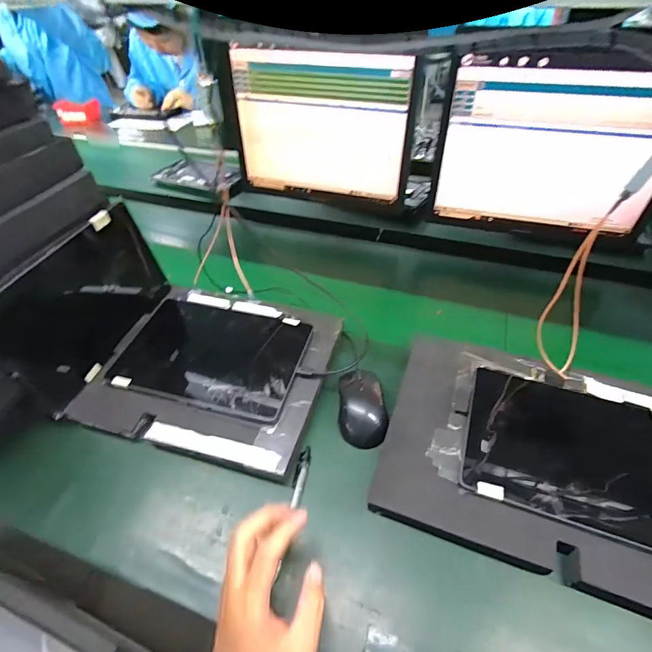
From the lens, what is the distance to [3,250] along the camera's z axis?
0.41m

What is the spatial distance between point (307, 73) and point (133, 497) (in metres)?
0.72

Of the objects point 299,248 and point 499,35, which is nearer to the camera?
point 499,35

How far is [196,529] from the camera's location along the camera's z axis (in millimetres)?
416

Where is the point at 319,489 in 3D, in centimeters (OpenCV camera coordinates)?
(-0.8, 19.3, 45.1)

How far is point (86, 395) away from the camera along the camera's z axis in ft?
1.68

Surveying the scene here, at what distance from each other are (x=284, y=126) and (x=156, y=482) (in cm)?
66.4

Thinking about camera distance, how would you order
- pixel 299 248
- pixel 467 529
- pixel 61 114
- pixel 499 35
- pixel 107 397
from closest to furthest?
pixel 499 35, pixel 467 529, pixel 107 397, pixel 299 248, pixel 61 114

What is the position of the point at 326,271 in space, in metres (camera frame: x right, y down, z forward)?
(0.001, -0.125, 0.883)

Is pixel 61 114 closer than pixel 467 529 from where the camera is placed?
No

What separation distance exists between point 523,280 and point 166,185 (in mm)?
926

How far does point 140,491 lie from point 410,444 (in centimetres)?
32.3

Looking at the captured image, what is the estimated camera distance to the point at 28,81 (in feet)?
5.16

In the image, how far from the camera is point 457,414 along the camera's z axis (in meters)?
0.47

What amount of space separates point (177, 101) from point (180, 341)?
1.16 meters

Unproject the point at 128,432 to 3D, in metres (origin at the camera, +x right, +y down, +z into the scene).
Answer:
(-0.249, 0.134, 0.480)

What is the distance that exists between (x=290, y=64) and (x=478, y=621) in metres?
0.83

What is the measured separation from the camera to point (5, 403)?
17.48 inches

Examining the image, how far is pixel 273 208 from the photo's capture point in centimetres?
112.2

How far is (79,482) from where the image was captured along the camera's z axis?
0.46 meters

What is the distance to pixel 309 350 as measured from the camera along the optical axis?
0.55m

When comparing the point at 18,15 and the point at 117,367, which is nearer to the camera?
the point at 117,367

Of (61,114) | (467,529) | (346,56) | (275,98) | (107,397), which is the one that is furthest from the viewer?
(61,114)
